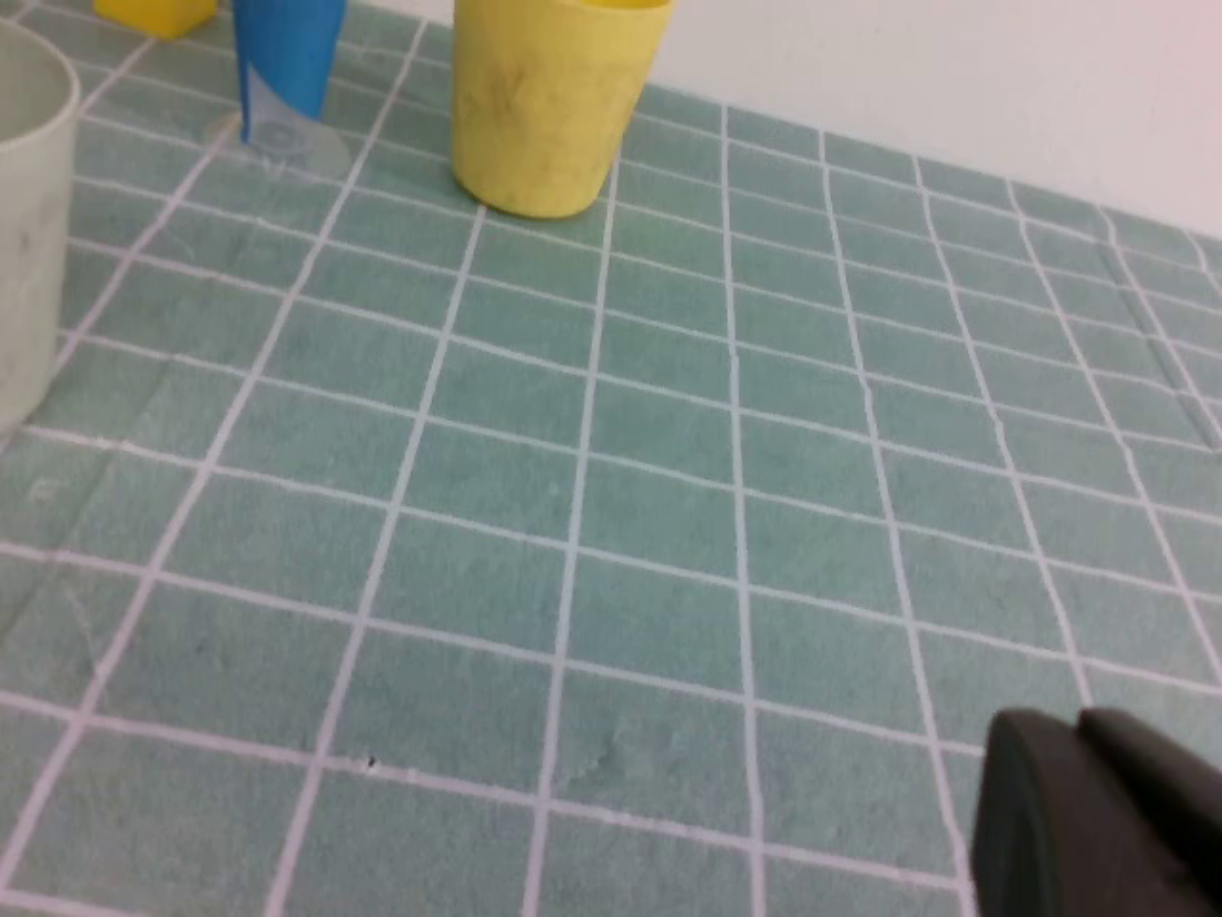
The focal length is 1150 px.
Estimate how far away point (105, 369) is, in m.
0.32
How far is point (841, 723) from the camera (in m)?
0.30
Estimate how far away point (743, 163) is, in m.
0.54
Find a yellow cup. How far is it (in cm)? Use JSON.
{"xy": [548, 71], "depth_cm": 40.4}
